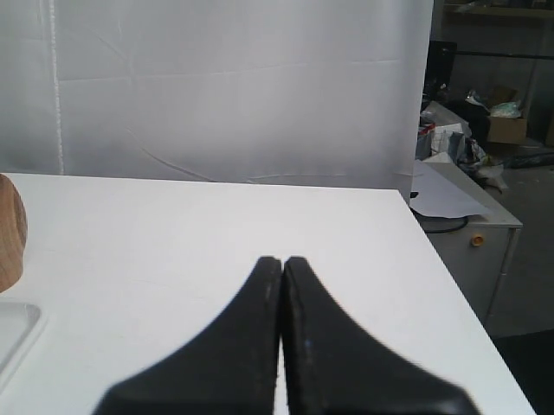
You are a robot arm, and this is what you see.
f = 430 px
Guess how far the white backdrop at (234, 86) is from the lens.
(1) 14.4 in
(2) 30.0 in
(2) 30.0 in

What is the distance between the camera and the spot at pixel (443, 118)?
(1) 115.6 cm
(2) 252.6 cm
(2) 252.6 cm

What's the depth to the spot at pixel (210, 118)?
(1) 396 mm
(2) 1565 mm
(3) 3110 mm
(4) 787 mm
(4) 787 mm

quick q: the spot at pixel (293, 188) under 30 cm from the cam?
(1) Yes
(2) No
(2) No

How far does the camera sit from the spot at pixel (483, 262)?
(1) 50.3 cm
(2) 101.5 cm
(2) 101.5 cm

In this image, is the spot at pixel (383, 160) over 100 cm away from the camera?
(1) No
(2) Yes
(1) No

